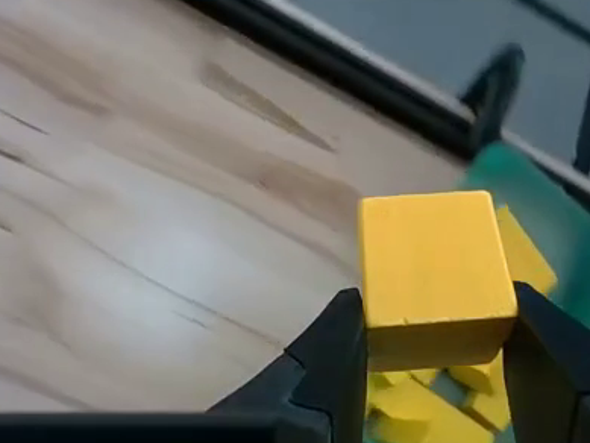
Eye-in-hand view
Would the yellow block at 439,289 be cut away before the middle if you cropped the photo bit by bit from its right side?
[A] yes
[B] no
[A]
Left or right: which direction should I push the yellow block at 439,289 to close its gap with the photo's centre line?
[A] right
[B] left
[B]
